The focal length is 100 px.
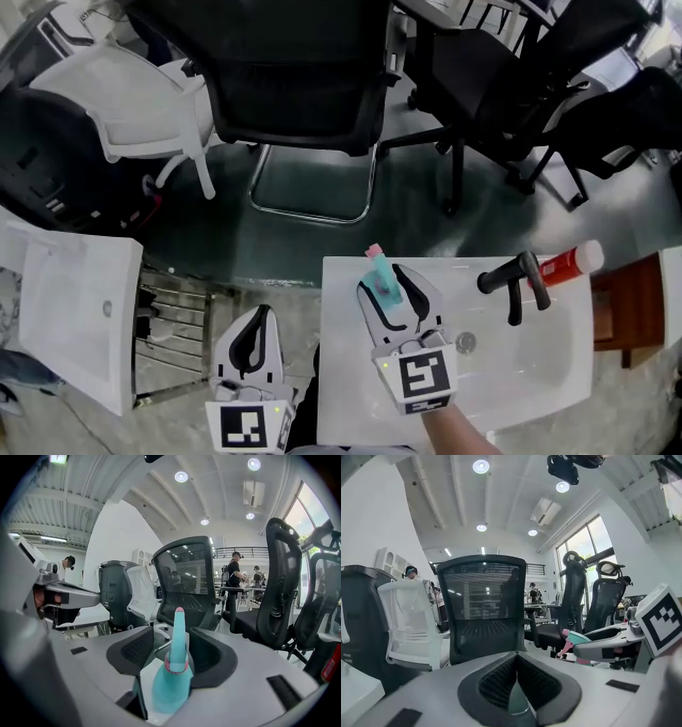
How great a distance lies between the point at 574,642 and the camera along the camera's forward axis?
0.588ft

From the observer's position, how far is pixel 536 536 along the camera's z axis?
229.04 inches

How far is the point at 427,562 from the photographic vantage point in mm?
3077

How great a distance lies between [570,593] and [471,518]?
657.9cm

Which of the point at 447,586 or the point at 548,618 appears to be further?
the point at 548,618

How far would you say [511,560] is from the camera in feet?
1.577

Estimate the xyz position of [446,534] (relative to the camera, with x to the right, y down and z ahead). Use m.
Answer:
(-3.784, -3.371, 5.053)

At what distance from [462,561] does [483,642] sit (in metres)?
0.456

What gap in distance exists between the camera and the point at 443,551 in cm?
521.0

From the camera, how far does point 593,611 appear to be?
812 mm

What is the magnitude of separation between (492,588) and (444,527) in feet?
22.754

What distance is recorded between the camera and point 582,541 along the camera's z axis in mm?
3826

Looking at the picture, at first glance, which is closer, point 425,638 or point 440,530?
point 425,638

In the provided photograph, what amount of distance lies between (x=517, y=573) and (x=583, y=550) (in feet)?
16.093

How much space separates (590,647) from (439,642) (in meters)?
0.711

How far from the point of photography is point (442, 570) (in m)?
0.472

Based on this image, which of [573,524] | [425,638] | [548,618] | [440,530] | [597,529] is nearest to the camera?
[425,638]

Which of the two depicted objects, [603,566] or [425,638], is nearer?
[425,638]

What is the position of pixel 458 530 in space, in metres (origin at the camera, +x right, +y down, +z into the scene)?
(-3.080, -3.579, 5.179)

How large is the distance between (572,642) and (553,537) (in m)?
5.472

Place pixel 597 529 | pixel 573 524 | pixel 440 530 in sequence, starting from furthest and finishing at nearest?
pixel 440 530 > pixel 573 524 > pixel 597 529

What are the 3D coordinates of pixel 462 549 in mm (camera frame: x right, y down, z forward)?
(-2829, -2418, 5434)

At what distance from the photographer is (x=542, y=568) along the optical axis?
6.001 metres
